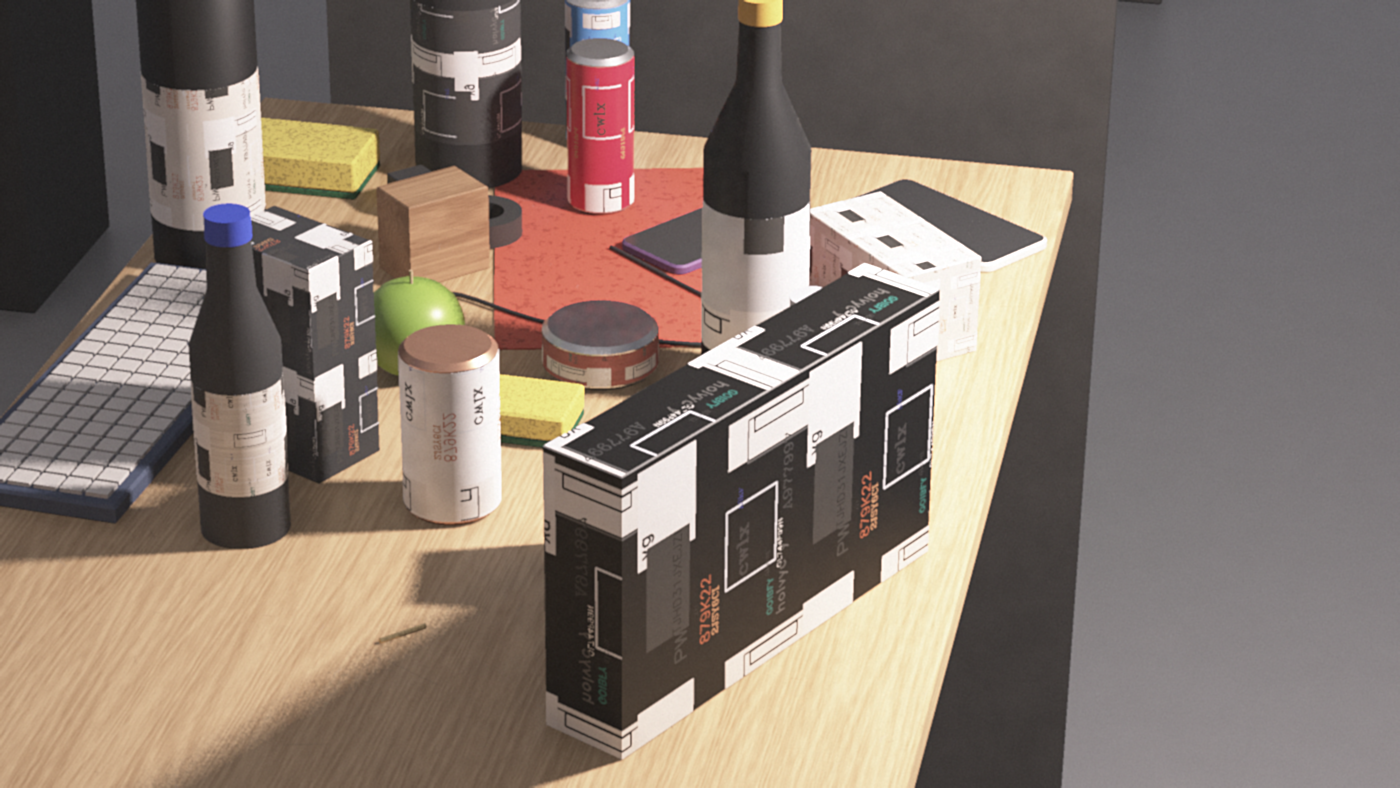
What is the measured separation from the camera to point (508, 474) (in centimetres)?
234.7

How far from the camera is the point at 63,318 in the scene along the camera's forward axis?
4.301m

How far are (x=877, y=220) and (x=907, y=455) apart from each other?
37.7 centimetres

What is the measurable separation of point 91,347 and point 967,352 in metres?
0.640

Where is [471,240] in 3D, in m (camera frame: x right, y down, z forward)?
(-0.175, -0.118, 2.613)

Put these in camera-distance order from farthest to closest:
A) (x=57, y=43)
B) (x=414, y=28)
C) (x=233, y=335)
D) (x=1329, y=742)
1. (x=57, y=43)
2. (x=1329, y=742)
3. (x=414, y=28)
4. (x=233, y=335)

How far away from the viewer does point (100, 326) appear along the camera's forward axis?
98.54 inches

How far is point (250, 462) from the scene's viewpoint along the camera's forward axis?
2224 mm

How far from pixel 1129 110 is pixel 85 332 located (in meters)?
2.678

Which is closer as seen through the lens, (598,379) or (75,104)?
(598,379)

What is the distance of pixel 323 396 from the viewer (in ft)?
7.568

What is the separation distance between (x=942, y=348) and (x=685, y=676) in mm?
515

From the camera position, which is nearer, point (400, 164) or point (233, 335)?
point (233, 335)

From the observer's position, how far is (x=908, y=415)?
218.5cm

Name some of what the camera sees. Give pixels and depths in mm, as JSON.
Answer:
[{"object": "can", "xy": [600, 126], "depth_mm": 2679}]

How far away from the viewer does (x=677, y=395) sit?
2.036m

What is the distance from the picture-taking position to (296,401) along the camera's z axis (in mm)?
2313

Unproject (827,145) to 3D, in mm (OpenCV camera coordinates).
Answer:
(115, -225, 3079)
